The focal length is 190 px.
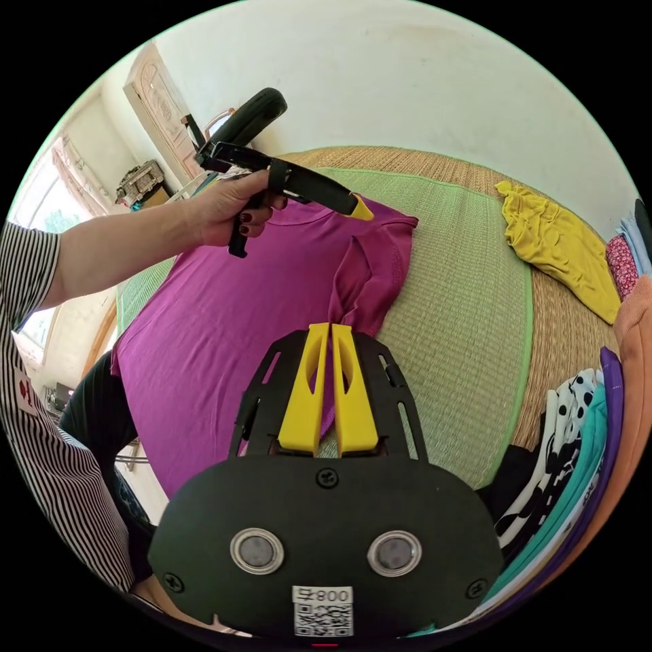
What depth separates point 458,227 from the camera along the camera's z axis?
0.224 metres

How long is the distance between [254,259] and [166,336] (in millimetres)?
217

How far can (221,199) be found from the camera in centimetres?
14.6

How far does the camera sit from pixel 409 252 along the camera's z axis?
0.714 feet

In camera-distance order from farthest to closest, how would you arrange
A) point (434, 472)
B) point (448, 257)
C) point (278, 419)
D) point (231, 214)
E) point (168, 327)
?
point (168, 327), point (448, 257), point (231, 214), point (278, 419), point (434, 472)

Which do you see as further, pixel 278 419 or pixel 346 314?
pixel 346 314

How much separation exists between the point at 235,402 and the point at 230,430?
32mm

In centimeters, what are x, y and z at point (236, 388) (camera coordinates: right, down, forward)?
(-10.5, 6.5, 19.8)

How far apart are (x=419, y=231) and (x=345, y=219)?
4.71 inches

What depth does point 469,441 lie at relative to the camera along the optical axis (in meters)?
0.123

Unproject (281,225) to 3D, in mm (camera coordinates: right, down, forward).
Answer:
(-88, -198, 322)

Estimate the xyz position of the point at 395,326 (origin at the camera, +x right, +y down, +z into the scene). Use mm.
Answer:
(69, -5, 190)

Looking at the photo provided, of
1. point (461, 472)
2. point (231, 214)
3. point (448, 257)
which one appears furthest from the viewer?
point (448, 257)

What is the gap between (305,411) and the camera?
69 millimetres

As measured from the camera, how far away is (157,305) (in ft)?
1.108

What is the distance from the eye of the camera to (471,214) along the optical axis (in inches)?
9.10

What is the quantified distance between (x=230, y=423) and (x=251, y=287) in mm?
187

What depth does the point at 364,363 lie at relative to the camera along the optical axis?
0.090 metres

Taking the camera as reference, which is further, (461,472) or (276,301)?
(276,301)

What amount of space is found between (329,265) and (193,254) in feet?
1.286

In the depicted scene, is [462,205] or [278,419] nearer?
[278,419]

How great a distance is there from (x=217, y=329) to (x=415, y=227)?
0.326 meters

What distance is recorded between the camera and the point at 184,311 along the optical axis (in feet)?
0.952
